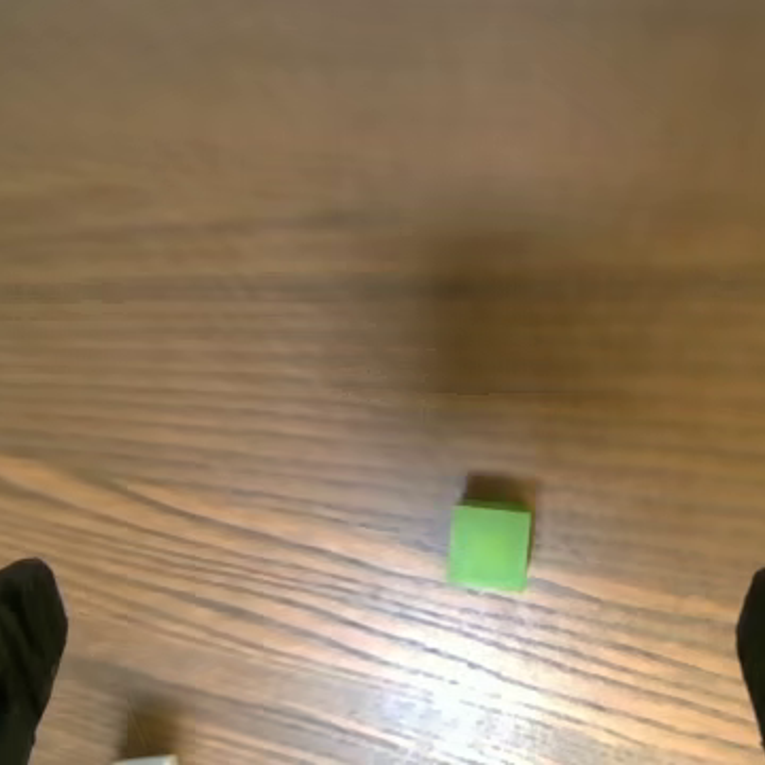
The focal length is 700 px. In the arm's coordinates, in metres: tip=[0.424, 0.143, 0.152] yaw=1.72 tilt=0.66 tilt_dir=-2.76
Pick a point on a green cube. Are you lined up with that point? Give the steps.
Green cube: pixel (489, 542)
Where the gripper would land, going straight down: (473, 538)
Error right in the image ~ 0.005 m
Error up in the image ~ -0.001 m
Image right, in the arm's axes = (cos(yaw), sin(yaw)) = (cos(1.72), sin(1.72)) = (-0.149, 0.989)
Image up, in the arm's axes = (-sin(yaw), cos(yaw)) = (-0.989, -0.149)
Move = error right * image right + error up * image up = 0.005 * (-0.149, 0.989) + (-0.001) * (-0.989, -0.149) = (0.000, 0.005) m
Goal = tip + move = (0.424, 0.143) + (0.000, 0.005) = (0.424, 0.148) m
Distance to move = sqrt(0.000**2 + 0.005**2) = 0.005 m
Lined up (within 0.02 m)? 0.005 < 0.02, so yes
